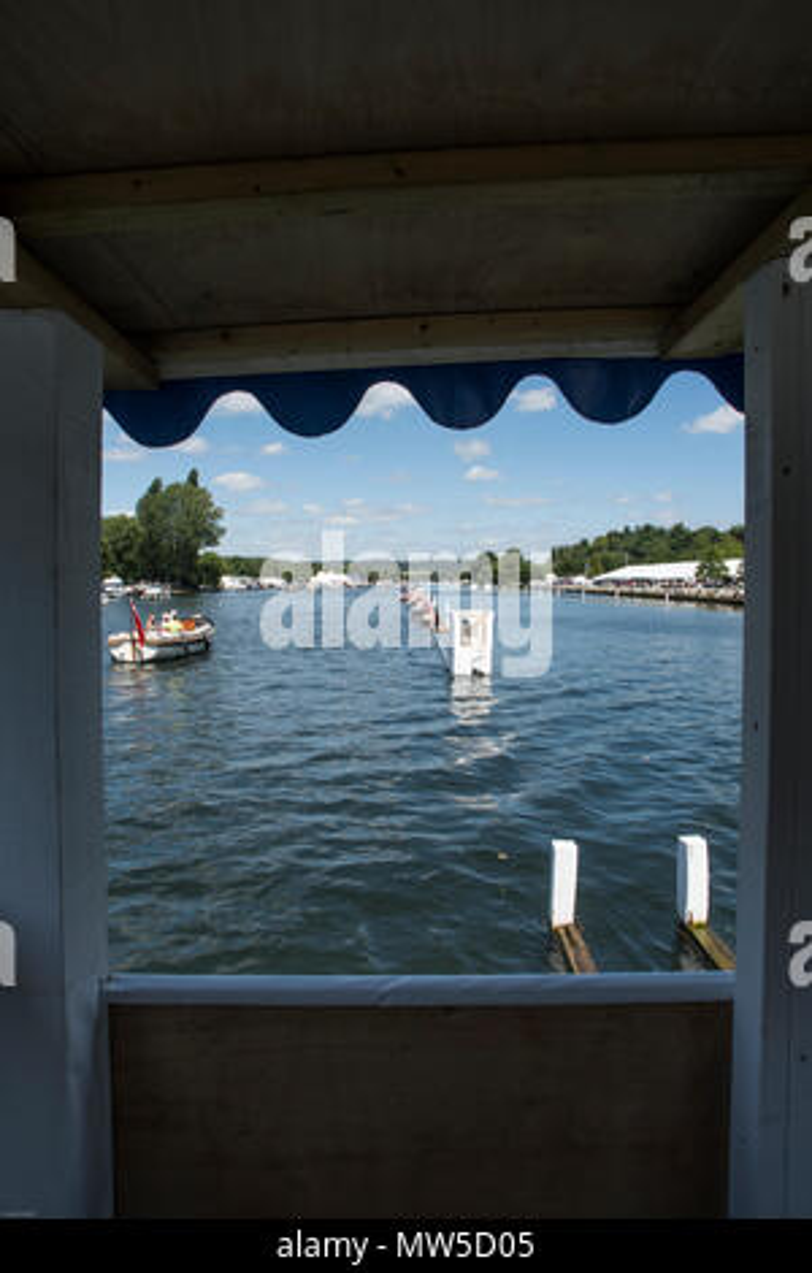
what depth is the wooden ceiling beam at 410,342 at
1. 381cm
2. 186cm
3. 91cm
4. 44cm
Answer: 2. 186cm
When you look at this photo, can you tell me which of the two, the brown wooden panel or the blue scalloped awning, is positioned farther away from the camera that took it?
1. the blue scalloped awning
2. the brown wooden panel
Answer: 1. the blue scalloped awning
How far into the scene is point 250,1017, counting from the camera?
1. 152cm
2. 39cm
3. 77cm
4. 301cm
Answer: 1. 152cm
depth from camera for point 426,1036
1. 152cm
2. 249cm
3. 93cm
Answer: 1. 152cm
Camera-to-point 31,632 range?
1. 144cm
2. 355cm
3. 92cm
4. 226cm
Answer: 1. 144cm
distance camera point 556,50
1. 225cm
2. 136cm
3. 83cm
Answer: 2. 136cm
